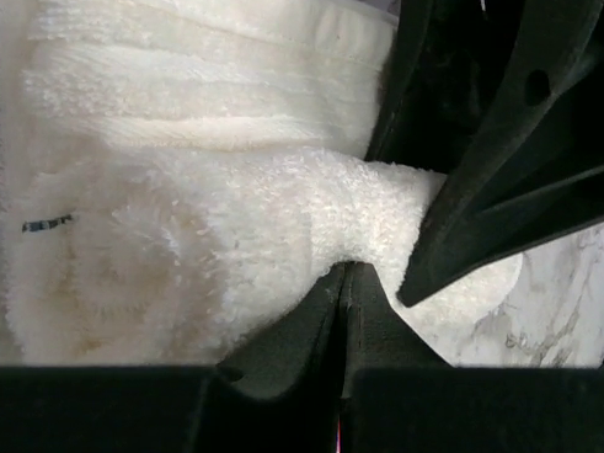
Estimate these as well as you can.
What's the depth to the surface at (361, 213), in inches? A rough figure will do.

6 in

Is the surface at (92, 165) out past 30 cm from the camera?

no

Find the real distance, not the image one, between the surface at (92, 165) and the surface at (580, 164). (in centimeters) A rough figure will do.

13 cm

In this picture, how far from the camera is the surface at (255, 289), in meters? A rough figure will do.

0.11 m

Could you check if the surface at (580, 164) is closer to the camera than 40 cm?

yes

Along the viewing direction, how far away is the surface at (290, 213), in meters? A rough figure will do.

0.13 m

